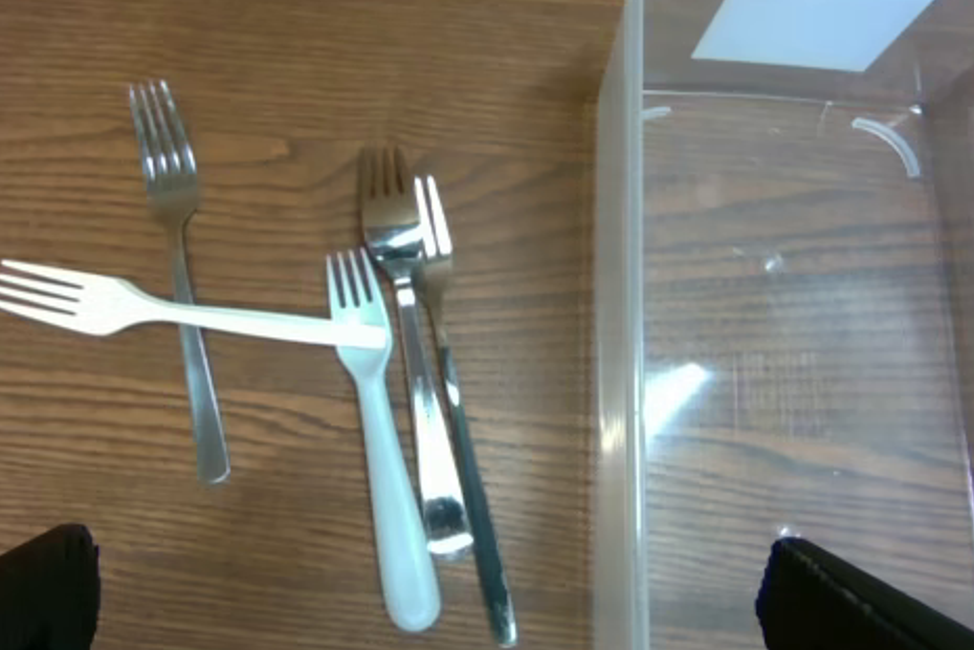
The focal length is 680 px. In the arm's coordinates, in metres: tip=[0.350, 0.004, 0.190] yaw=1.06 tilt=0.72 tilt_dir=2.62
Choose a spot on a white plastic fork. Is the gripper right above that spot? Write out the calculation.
White plastic fork: pixel (84, 302)
Going straight down, the gripper lands at: (426, 520)
Error right in the image ≈ -0.155 m
Error up in the image ≈ 0.092 m
Image right, in the arm's axes = (cos(yaw), sin(yaw)) = (cos(1.06), sin(1.06)) = (0.489, 0.872)
Image up, in the arm's axes = (-sin(yaw), cos(yaw)) = (-0.872, 0.489)
Move = error right × image right + error up × image up = -0.155 × (0.489, 0.872) + 0.092 × (-0.872, 0.489) = (-0.156, -0.090) m
Target = tip + move = (0.350, 0.004) + (-0.156, -0.090) = (0.194, -0.086) m
Distance to move = √((-0.156)² + (-0.090)²) = 0.180 m
Lined up (within 0.02 m)? 0.180 ≥ 0.02, so no
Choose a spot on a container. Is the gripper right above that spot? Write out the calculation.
Container: pixel (847, 177)
Going straight down, the gripper lands at: (426, 520)
Error right in the image ≈ 0.201 m
Error up in the image ≈ 0.159 m
Image right, in the arm's axes = (cos(yaw), sin(yaw)) = (cos(1.06), sin(1.06)) = (0.489, 0.872)
Image up, in the arm's axes = (-sin(yaw), cos(yaw)) = (-0.872, 0.489)
Move = error right × image right + error up × image up = 0.201 × (0.489, 0.872) + 0.159 × (-0.872, 0.489) = (-0.040, 0.253) m
Target = tip + move = (0.350, 0.004) + (-0.040, 0.253) = (0.310, 0.257) m
Distance to move = √((-0.040)² + 0.253²) = 0.256 m
Lined up (within 0.02 m)? 0.256 ≥ 0.02, so no
